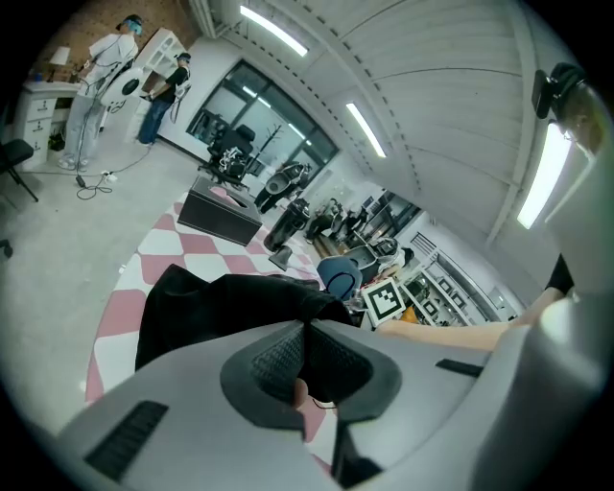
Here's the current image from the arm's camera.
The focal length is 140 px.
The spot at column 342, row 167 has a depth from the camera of three hundred eighty-five centimetres.
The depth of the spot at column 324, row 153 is three hundred sixty-six centimetres.
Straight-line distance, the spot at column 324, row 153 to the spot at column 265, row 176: one hundred eighty-one centimetres.
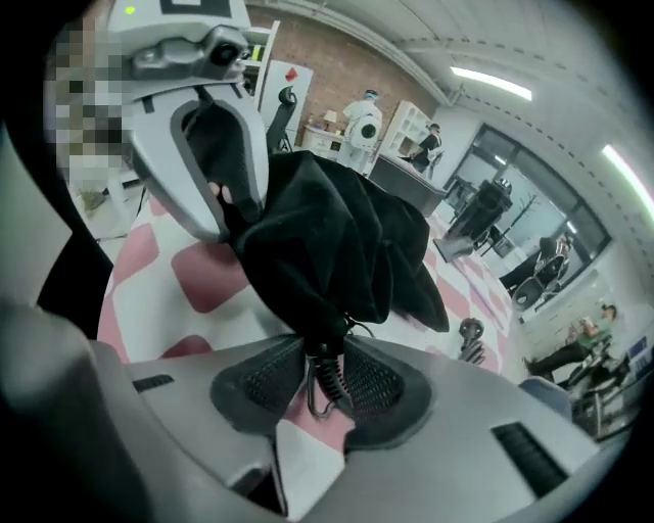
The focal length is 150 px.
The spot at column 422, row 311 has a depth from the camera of fourteen centimetres.
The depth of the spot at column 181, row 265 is twelve centimetres.
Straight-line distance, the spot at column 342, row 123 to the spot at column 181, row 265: three hundred forty-six centimetres.
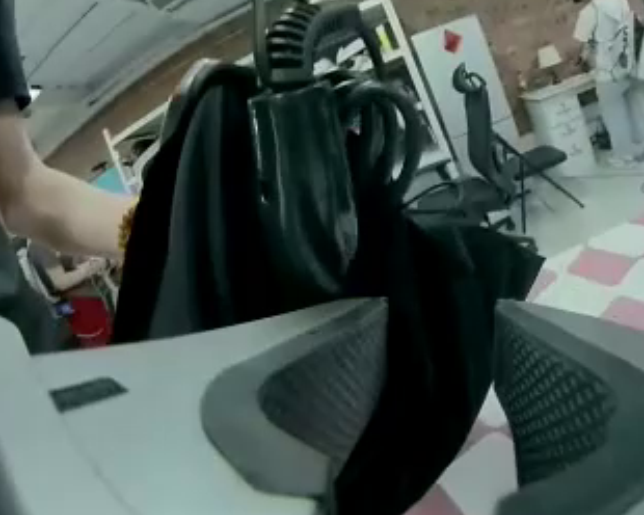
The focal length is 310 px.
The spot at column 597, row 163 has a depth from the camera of one hundred ninety-one centimetres.
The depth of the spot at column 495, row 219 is one hundred ninety-two centimetres.
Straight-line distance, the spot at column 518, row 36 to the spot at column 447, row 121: one hundred thirty centimetres.
